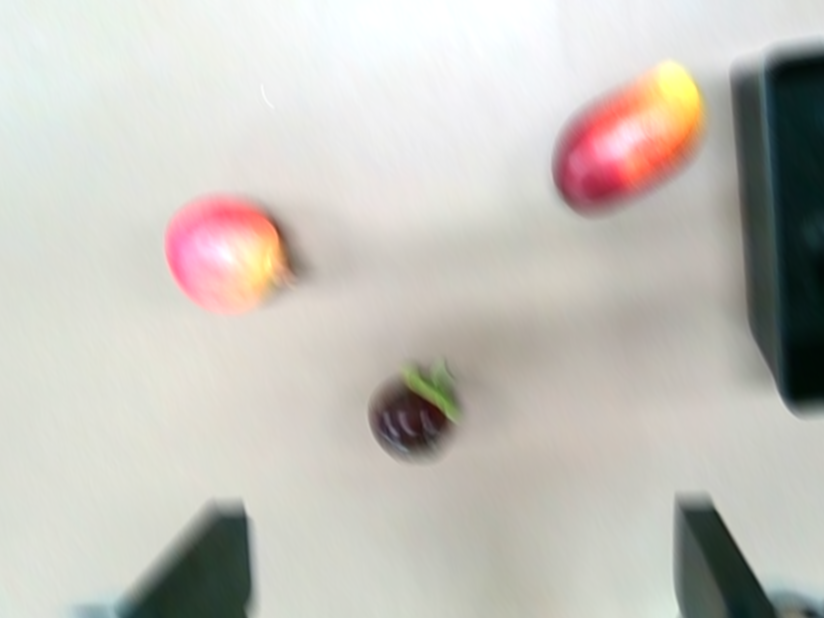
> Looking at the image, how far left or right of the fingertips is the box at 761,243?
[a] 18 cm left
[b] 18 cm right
[b]
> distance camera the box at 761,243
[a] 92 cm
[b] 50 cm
[b]
